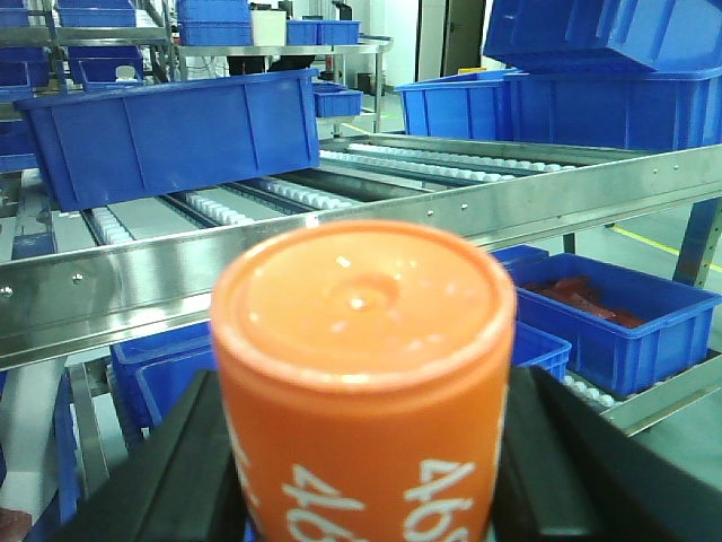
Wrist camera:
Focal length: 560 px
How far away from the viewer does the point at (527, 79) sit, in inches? Approximately 50.4in.
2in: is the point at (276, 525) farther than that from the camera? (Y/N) Y.
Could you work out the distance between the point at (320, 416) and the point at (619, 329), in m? Approximately 1.431m.
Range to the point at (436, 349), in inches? Approximately 2.9in.
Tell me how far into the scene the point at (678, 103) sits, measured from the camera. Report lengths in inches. Approximately 41.3in.
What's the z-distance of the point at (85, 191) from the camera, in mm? Approximately 862mm.
